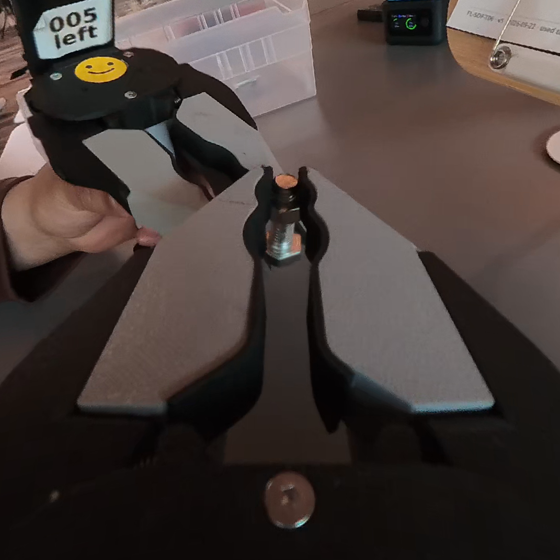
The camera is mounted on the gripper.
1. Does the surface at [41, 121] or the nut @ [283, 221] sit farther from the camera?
The surface at [41, 121].
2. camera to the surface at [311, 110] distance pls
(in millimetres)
Approx. 411 millimetres.
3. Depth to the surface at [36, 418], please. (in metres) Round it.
Approx. 0.07 metres.
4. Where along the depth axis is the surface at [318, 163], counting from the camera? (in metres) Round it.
Approx. 0.34 metres.
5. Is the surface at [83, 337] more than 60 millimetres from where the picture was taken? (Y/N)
Y.
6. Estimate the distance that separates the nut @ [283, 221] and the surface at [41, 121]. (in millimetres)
Approx. 136 millimetres.
